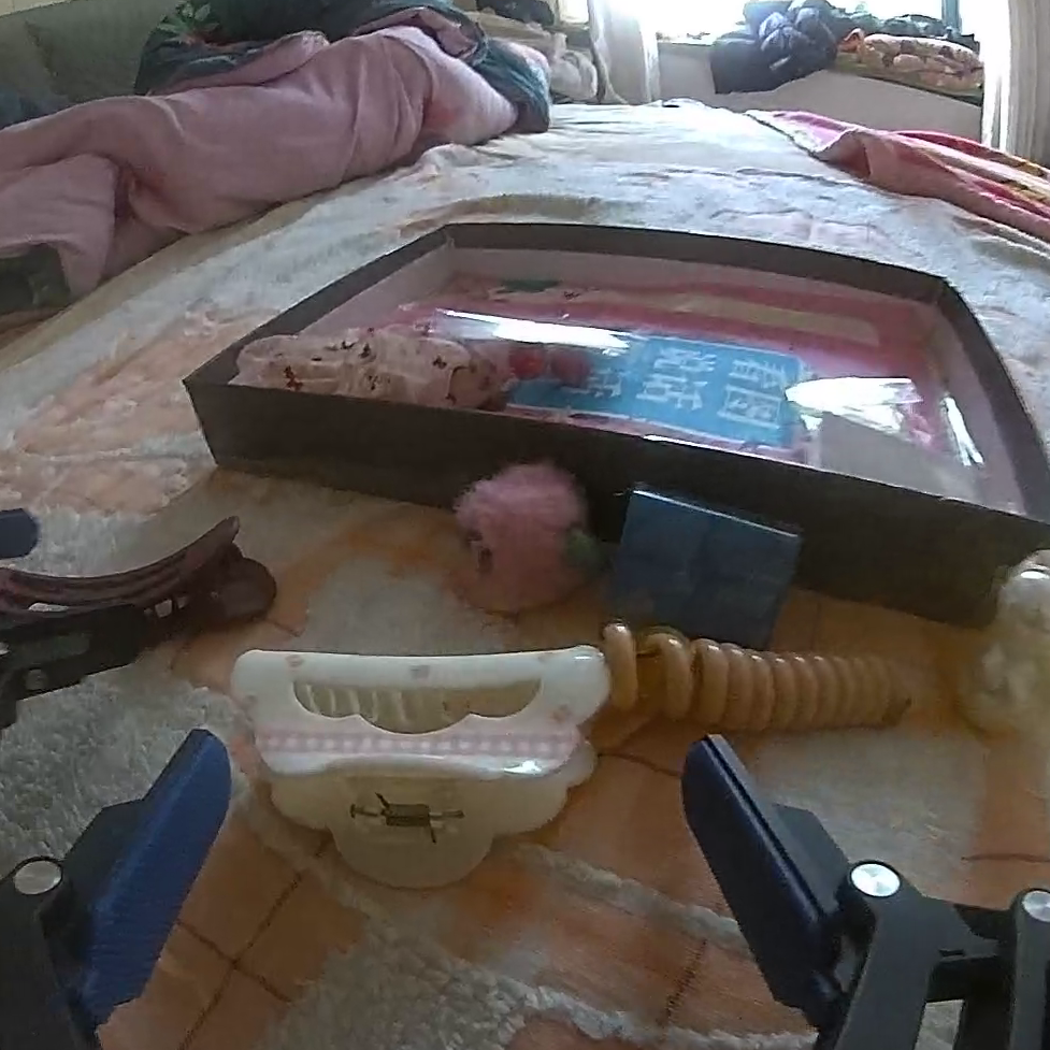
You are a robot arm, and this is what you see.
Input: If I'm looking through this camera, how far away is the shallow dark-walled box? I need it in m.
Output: 0.143 m
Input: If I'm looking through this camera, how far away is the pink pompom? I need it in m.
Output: 0.156 m
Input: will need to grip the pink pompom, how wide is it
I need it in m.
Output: 0.029 m
